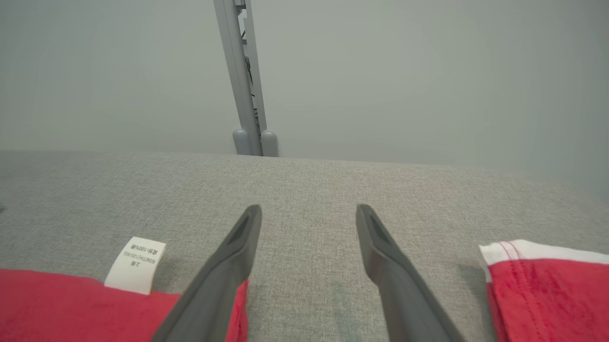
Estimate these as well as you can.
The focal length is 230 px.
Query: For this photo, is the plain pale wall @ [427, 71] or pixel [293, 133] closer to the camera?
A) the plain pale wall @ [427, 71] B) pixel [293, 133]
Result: A
